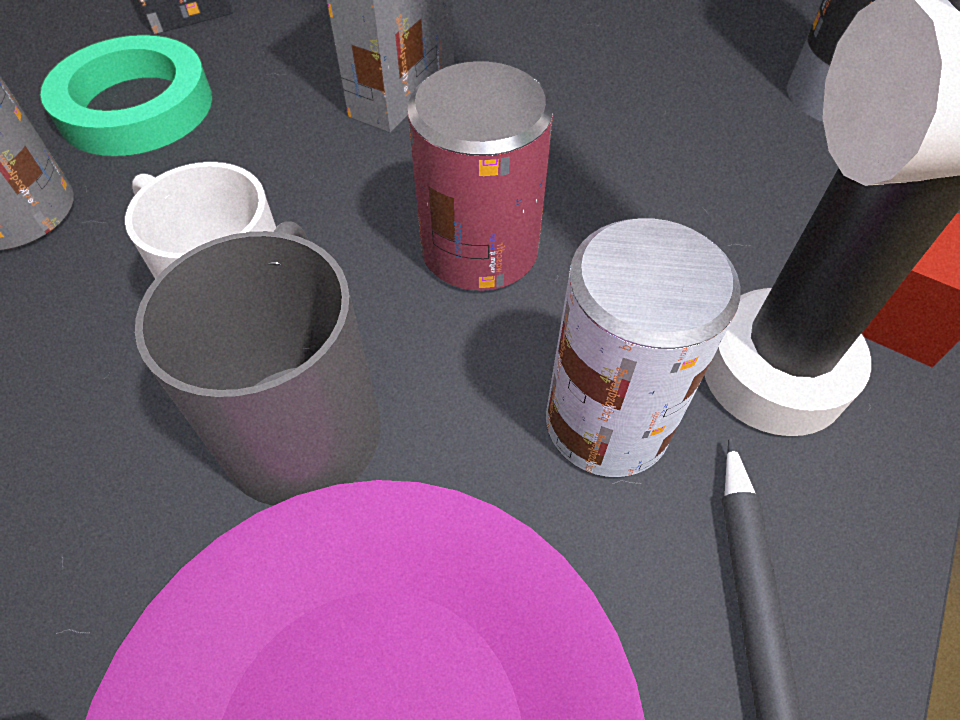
What is the true 3D distance from the mug near (256, 338) to the can near (480, 172)?
1: 0.08 meters 2: 0.14 meters
Answer: 2: 0.14 meters
Let me know the depth of the mug near (256, 338).
1: 0.60 meters 2: 0.20 meters 3: 0.35 meters
Answer: 3: 0.35 meters
Which of pixel (566, 351) and the can near (480, 172) is at the front, depth-wise?
1: pixel (566, 351) 2: the can near (480, 172)
Answer: 1: pixel (566, 351)
Which is nearer to us in this shot, pixel (307, 437) or pixel (165, 65)?
1: pixel (165, 65) 2: pixel (307, 437)
Answer: 2: pixel (307, 437)
distance pixel (307, 437) and pixel (165, 65)
1: 0.66 meters 2: 0.39 meters
Answer: 2: 0.39 meters
